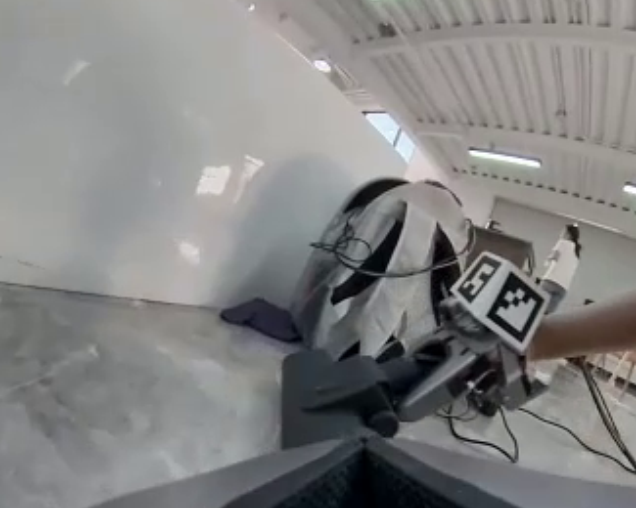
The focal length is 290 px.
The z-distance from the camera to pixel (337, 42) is 12 feet.
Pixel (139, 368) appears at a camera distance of 1 foot.
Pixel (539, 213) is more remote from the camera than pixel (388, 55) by 2 feet.
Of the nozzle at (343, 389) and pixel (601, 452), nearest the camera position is the nozzle at (343, 389).
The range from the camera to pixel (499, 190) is 15 feet.
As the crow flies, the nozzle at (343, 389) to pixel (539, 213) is 18 feet.
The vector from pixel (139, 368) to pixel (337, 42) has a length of 14 feet.
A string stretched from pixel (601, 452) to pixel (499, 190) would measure 17 feet.
